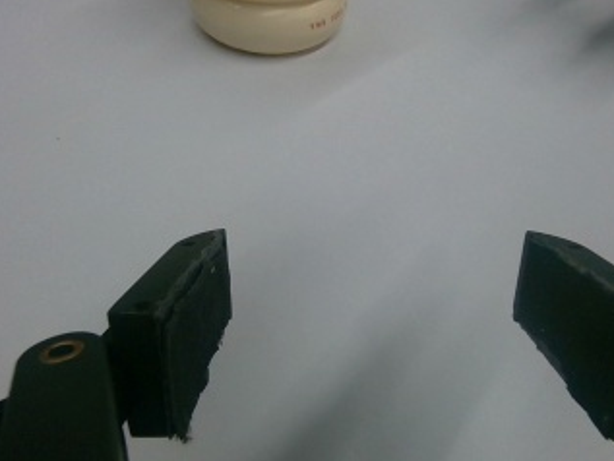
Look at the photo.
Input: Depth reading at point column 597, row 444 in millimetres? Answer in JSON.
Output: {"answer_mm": 146}
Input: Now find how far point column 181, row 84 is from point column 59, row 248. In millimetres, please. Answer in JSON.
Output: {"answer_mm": 119}
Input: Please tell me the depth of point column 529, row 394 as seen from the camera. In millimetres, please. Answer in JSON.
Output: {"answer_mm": 156}
